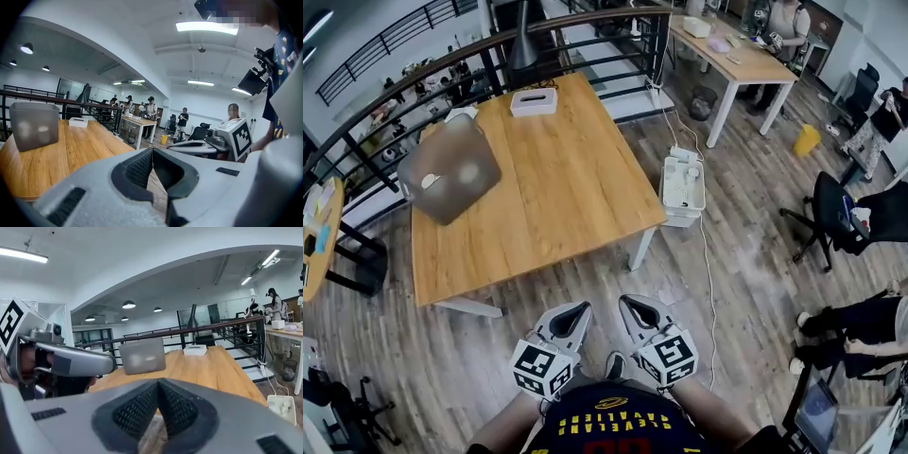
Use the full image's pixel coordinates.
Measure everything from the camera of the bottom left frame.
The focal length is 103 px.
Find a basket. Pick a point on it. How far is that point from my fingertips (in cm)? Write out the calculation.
Where the fingertips would meet: at (151, 375), depth ≈ 10.7 cm
Basket: at (142, 355), depth ≈ 74.7 cm
Forward = object depth - fingertip depth = 74.7 - 10.7 = 64.0 cm
Right of the fingertips ≈ -11.2 cm
Down from the fingertips ≈ 16.4 cm
Straight-line distance = √(forward² + right² + down²) = √(64.0² + (-11.2)² + 16.4²) = 67.0 cm
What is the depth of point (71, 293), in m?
2.809
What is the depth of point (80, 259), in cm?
247.1
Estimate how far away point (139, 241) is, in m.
1.822
